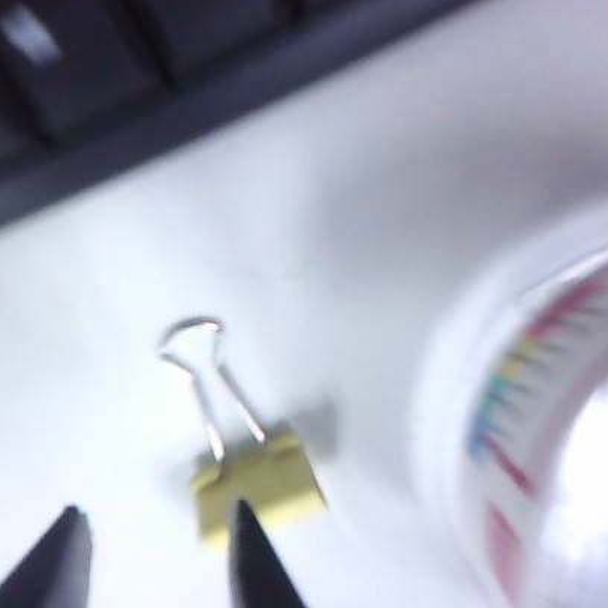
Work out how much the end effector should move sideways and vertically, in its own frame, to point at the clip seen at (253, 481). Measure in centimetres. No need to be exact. Right 1 centimetre / down 3 centimetres
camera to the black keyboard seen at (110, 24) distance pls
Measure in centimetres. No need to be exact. 11 centimetres
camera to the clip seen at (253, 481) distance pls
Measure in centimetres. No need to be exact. 14 centimetres
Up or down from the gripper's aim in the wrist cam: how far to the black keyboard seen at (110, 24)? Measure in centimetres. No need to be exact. Up 6 centimetres
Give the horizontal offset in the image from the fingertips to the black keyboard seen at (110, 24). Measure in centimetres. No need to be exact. Left 1 centimetre
